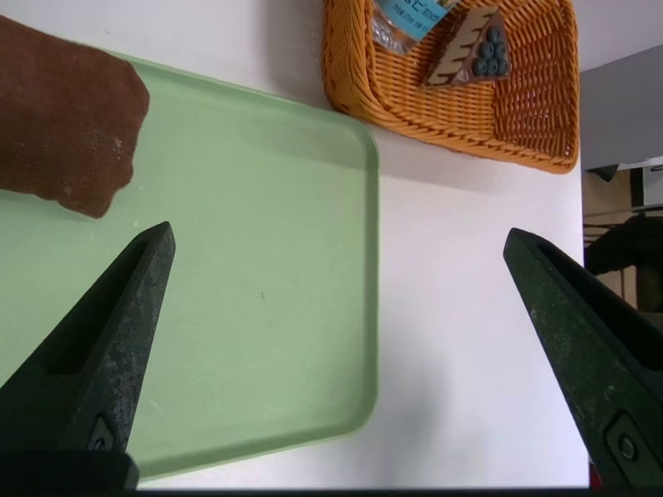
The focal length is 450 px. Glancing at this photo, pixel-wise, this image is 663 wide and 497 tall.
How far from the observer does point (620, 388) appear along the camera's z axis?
0.080 m

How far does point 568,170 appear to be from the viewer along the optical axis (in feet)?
1.499

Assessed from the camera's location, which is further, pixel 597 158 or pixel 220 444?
pixel 597 158

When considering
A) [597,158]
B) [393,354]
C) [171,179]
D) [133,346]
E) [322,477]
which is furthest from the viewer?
[597,158]

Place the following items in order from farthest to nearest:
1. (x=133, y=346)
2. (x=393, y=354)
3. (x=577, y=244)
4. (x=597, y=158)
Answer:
1. (x=597, y=158)
2. (x=577, y=244)
3. (x=393, y=354)
4. (x=133, y=346)

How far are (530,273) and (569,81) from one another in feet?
1.464

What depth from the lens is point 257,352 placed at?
33.1 cm

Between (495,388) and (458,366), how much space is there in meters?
0.071

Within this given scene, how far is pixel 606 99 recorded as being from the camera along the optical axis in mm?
911

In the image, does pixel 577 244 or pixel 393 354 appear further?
pixel 577 244

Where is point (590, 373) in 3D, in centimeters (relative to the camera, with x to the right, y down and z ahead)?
(5.0, 2.4, 8.9)

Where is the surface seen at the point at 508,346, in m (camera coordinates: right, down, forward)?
(0.203, 0.113, 0.524)

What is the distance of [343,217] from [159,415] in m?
0.212

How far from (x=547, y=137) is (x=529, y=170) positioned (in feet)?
0.349

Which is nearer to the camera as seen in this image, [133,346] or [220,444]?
[133,346]

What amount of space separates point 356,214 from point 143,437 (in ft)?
0.790

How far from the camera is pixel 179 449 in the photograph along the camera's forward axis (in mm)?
291

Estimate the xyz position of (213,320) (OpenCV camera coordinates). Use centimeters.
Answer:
(-8.4, 5.1, 31.1)

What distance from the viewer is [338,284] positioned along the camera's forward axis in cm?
38.0

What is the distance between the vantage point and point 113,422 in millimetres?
77

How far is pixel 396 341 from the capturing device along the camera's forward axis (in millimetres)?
419

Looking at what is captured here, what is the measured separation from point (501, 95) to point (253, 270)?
0.362 m

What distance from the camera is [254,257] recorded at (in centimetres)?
33.4
